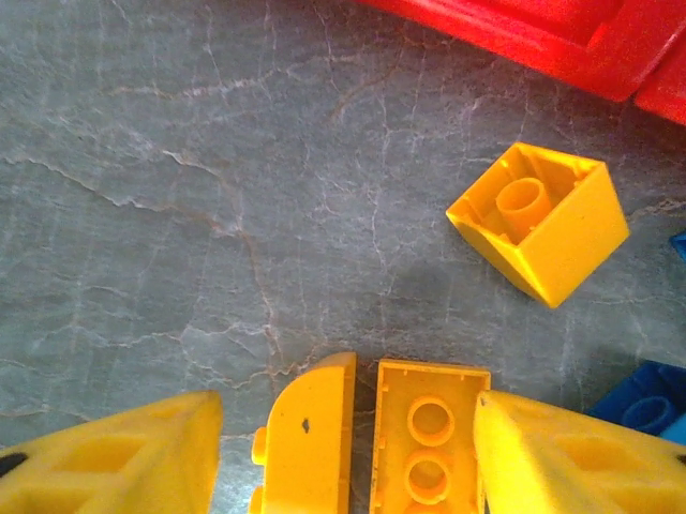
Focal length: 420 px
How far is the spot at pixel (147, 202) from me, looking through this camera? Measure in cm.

approx. 15.1 centimetres

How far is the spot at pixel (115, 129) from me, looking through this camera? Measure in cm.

approx. 15.6 centimetres

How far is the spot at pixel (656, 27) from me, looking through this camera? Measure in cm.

approx. 9.4 centimetres

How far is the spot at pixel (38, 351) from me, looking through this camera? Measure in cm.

approx. 15.0 centimetres

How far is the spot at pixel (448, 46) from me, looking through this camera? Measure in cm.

approx. 14.4 centimetres

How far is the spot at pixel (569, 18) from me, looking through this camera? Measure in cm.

approx. 10.2 centimetres

